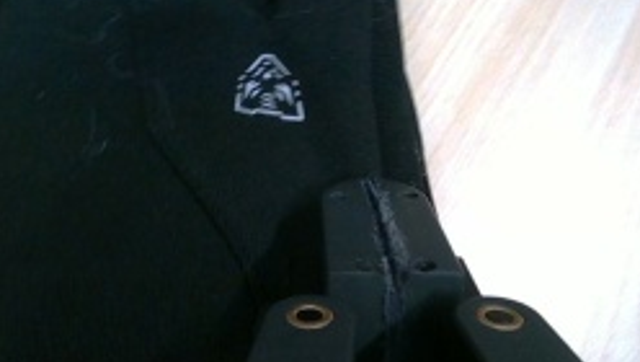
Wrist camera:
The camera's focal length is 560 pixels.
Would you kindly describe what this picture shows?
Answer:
A dark gripper is positioned over a piece of black fabric with a small pale triangular logo, lying on a light wood-look surface.
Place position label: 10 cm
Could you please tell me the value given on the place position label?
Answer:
10 cm
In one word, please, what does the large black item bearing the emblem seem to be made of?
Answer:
Fabric
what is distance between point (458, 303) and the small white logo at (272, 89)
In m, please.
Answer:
0.060
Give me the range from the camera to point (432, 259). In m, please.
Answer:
0.083
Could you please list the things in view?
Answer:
Dark fabric, printed logo, gripper, pale surface
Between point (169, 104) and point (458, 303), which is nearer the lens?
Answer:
point (458, 303)
